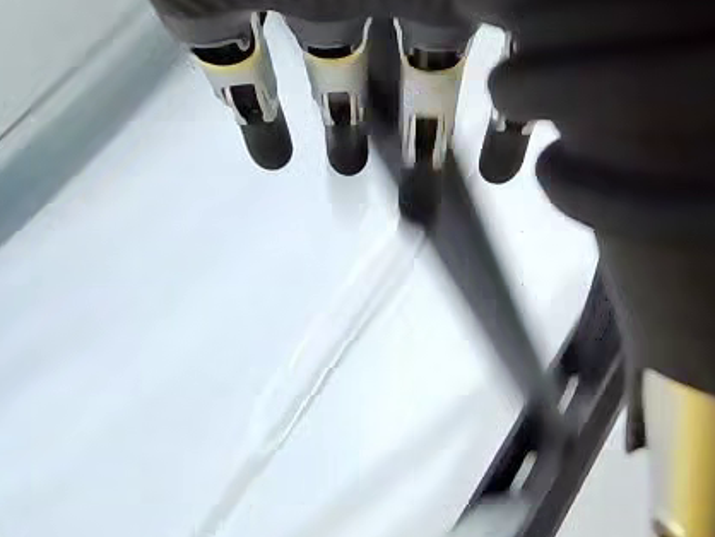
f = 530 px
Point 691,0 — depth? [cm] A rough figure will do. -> 5 cm
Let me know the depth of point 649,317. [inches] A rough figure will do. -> 3 in
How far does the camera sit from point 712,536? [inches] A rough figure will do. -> 3 in
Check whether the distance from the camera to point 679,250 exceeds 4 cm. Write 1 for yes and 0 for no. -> 1
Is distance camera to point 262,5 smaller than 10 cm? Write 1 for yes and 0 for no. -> 1
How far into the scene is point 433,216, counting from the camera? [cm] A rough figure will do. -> 16 cm
